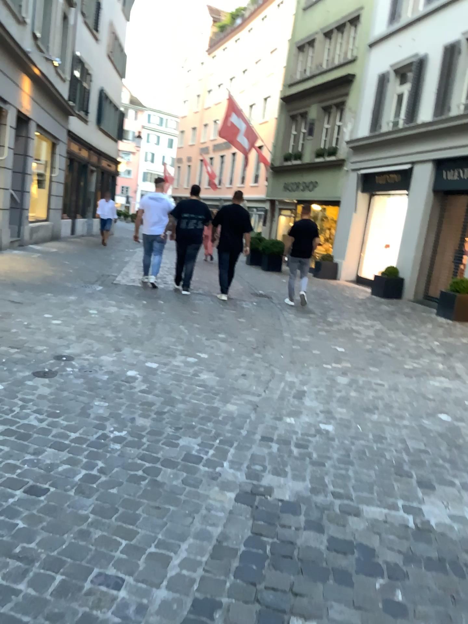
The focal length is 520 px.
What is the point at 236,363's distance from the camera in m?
4.79

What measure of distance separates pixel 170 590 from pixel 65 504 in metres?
0.63

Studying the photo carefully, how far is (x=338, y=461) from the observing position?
9.78 ft

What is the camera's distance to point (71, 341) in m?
4.58

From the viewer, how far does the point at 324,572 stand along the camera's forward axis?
6.46ft

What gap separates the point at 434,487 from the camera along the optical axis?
277cm

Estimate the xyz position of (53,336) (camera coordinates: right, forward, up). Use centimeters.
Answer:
(-159, 464, -28)

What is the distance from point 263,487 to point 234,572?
671 mm

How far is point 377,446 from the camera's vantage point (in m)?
3.26

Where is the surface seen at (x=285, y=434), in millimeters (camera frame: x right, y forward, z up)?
(328, 3291, -810)

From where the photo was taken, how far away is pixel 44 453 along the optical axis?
2.56 m

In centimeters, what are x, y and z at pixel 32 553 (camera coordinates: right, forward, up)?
(-71, 185, -88)

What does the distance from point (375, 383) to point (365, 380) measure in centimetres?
9

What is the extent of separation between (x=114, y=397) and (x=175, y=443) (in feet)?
2.34

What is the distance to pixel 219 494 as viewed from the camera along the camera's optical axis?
2.45 meters

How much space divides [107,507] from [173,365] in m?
2.21

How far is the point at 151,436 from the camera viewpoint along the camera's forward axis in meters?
2.97

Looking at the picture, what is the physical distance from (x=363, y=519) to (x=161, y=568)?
0.98m
